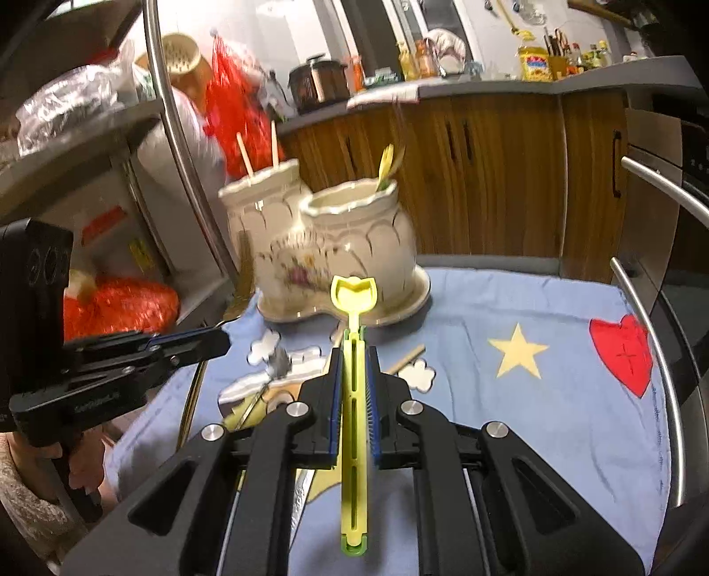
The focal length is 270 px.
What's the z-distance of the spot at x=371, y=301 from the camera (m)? The camera sees the spot at x=371, y=301 at a depth of 0.144m.
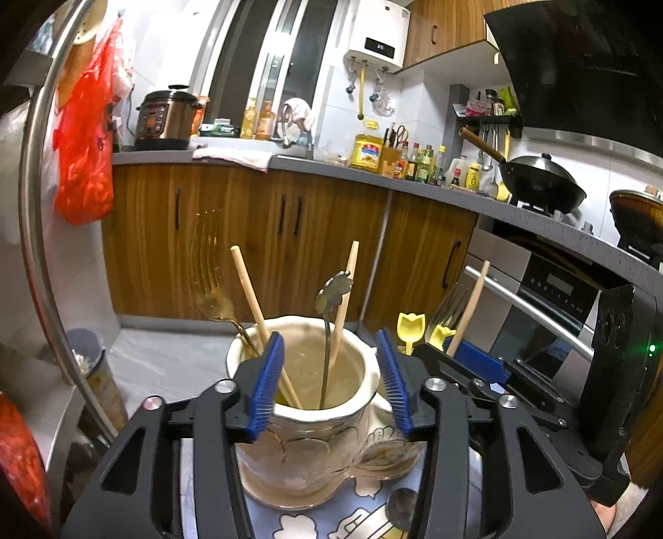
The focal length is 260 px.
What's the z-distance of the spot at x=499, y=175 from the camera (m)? The camera sees the spot at x=499, y=175 at a depth of 1.003m.
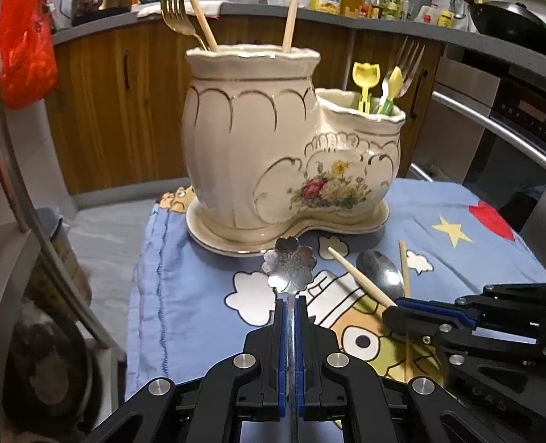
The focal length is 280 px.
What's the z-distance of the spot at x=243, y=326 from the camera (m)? The camera sees the spot at x=243, y=326 at a depth of 0.172m.
